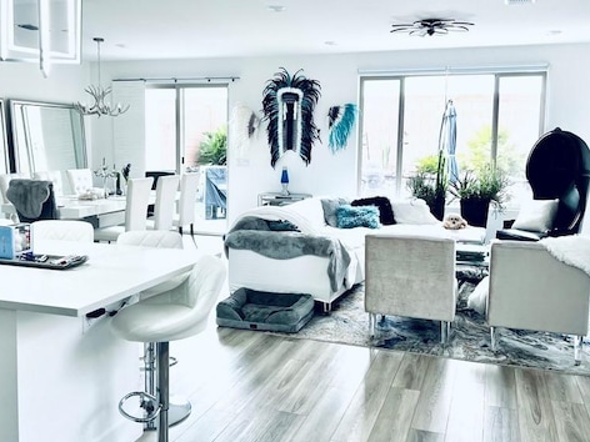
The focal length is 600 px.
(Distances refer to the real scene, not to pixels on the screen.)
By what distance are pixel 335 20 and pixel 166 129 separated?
160 inches

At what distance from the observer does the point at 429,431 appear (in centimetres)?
300

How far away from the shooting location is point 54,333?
231 cm

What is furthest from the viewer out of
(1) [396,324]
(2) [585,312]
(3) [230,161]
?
(3) [230,161]

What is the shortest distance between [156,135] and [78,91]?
4.31 feet

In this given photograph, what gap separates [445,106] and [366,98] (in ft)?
3.45

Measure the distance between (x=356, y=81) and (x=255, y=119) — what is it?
1.54m

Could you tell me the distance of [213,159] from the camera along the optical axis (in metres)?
8.96

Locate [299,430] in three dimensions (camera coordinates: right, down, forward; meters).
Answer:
(0.02, 1.03, 2.98)

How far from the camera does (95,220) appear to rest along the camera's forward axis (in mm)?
6079

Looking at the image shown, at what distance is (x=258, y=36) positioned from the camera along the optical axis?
22.2 ft

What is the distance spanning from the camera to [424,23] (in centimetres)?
571

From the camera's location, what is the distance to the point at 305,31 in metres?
6.44

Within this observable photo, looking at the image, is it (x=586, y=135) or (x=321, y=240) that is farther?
(x=586, y=135)

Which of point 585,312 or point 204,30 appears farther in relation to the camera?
point 204,30

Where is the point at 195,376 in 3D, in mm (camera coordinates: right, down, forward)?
(-600, 936, 3626)

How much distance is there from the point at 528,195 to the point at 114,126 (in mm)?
6054

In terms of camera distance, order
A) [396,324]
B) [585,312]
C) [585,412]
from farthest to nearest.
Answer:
[396,324] → [585,312] → [585,412]

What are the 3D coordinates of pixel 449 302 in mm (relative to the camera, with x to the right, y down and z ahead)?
(1058, 560, 4163)

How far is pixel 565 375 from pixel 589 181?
3.25m

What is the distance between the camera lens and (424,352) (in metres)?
4.10

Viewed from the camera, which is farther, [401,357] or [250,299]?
[250,299]

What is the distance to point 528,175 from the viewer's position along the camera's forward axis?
6.85 meters
